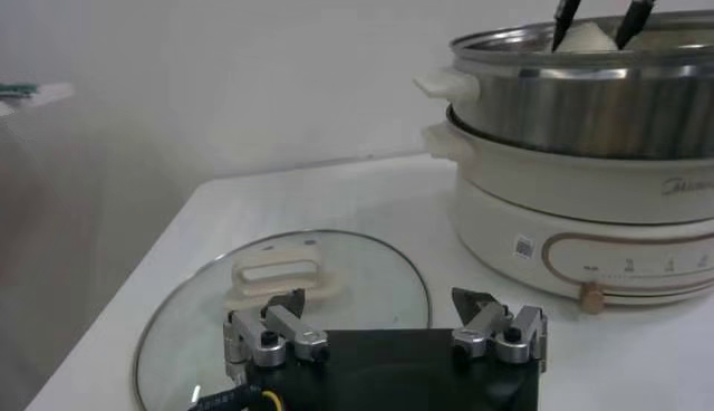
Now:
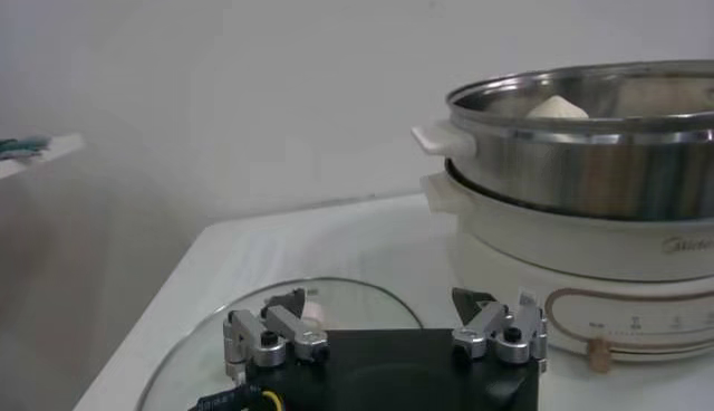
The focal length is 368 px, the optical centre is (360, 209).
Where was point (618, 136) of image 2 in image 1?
[625, 71]
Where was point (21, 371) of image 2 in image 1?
[23, 325]
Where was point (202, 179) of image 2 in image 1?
[198, 134]
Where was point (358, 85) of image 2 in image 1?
[359, 38]
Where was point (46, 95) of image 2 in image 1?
[33, 41]
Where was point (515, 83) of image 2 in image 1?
[522, 35]
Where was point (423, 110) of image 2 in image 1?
[424, 66]
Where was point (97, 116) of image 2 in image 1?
[89, 66]
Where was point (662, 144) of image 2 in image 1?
[669, 78]
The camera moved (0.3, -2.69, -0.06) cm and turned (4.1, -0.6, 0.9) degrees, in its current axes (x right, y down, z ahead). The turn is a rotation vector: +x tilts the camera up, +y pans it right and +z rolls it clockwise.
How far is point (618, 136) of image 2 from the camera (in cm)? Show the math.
In image 1: (625, 71)
Lens distortion: small
Corrected for the turn = (625, 71) rotated by (-4.1, 0.6, -0.9) degrees = (622, 95)
Parallax in y = 95 - 136 = -41 px
Pixels from centre = 95 - 209 = -114 px
Depth = (focal length * move down - pixels from centre * move ahead) / parallax = (368 * (-2.69) - (-114) * (-0.06)) / (-41) = (-989.92 - 6.84) / (-41) = -996.76 / (-41) = 24.3 cm
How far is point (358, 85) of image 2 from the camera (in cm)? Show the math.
In image 1: (359, 38)
Lens distortion: small
Corrected for the turn = (359, 38) rotated by (-4.1, 0.6, -0.9) degrees = (360, 69)
Parallax in y = 69 - 85 = -16 px
Pixels from centre = 69 - 209 = -140 px
Depth = (focal length * move down - pixels from centre * move ahead) / parallax = (368 * (-2.69) - (-140) * (-0.06)) / (-16) = (-989.92 - 8.4) / (-16) = -998.32 / (-16) = 62.4 cm
